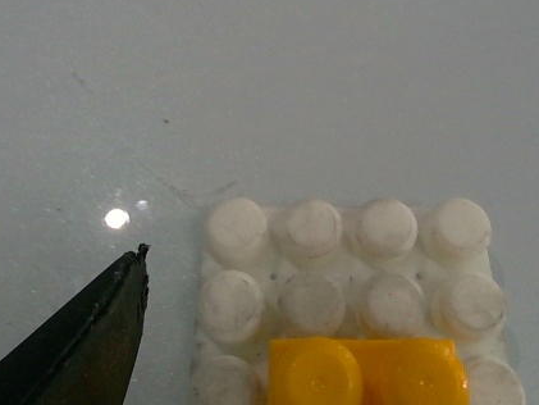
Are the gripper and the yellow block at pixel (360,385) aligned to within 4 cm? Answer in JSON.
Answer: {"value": false}
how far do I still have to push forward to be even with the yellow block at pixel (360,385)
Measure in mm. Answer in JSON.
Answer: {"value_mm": 15}
